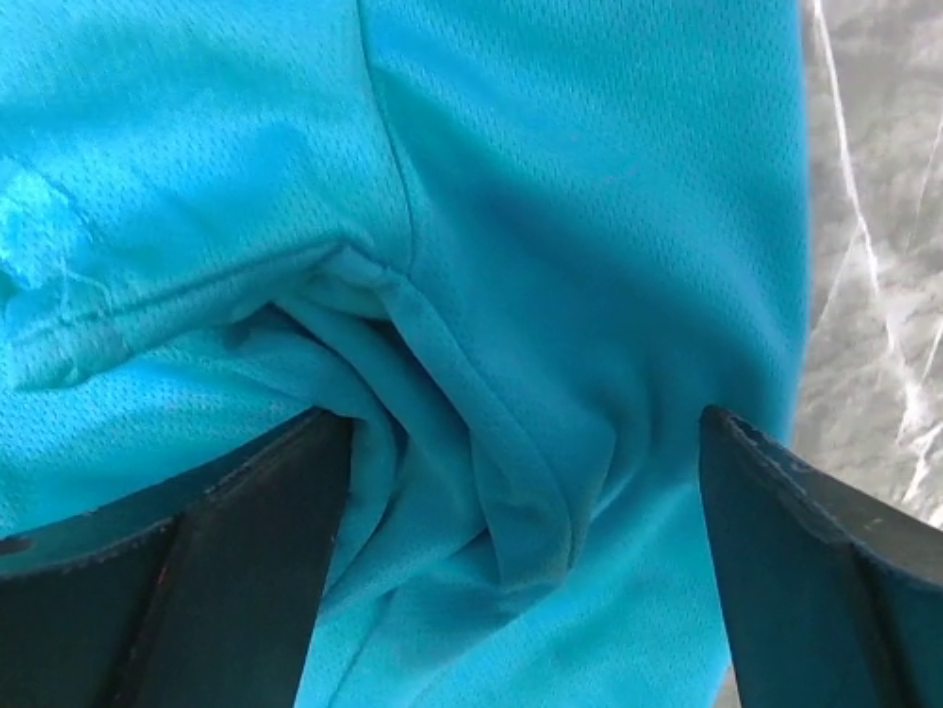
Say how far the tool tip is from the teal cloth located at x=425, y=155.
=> 2 in from the fingertips.
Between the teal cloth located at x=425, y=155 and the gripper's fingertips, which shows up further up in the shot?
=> In the shot, the teal cloth located at x=425, y=155 appears further up.
